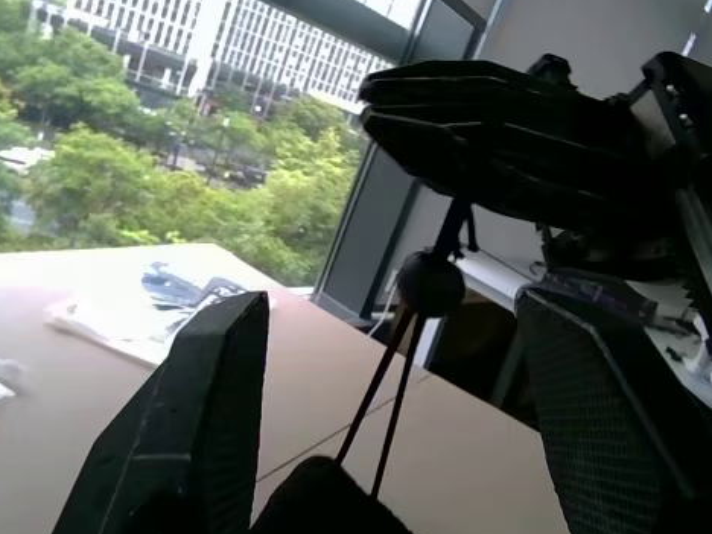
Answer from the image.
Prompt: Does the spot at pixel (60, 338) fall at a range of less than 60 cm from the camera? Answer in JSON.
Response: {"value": true}

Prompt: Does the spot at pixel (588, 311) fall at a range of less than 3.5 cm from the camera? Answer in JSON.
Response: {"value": false}

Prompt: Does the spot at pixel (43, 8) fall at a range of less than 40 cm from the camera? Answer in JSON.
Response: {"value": false}

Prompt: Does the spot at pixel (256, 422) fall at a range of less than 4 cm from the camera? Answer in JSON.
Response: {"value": false}

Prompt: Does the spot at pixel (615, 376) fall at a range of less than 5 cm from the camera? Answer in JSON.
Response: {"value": false}

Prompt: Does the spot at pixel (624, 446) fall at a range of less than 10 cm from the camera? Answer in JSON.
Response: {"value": true}

